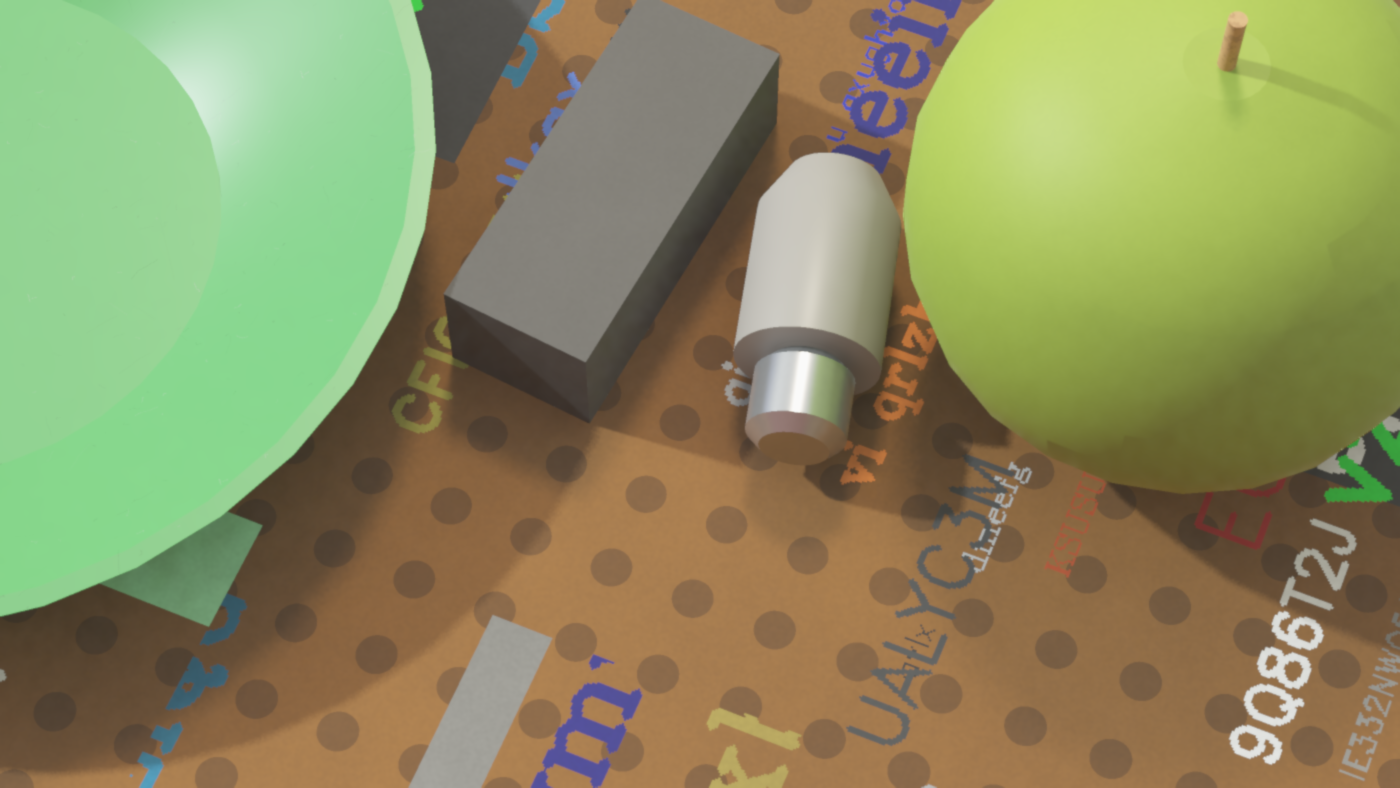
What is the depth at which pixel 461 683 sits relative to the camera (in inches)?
18.54

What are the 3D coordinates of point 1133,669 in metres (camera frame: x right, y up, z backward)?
(0.061, -0.039, -0.472)

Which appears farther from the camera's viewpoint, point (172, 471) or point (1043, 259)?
point (172, 471)

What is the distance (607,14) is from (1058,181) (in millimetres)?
115

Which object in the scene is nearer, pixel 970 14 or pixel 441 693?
pixel 441 693

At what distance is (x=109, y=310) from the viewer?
1.621ft

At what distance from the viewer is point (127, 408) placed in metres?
0.48

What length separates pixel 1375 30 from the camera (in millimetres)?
441

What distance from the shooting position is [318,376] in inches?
18.43

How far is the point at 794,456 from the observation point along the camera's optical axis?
478 millimetres

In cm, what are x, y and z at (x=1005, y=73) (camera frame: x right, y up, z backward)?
(4.1, 4.3, -44.3)

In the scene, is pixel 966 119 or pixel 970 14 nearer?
pixel 966 119

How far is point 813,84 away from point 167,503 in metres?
0.12

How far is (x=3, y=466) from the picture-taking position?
1.580ft

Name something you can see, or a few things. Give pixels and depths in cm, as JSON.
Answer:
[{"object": "block", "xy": [613, 207], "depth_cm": 48.5}]

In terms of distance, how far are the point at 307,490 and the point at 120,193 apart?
0.187 ft

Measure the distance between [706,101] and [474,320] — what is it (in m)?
0.05

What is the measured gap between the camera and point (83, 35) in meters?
0.52
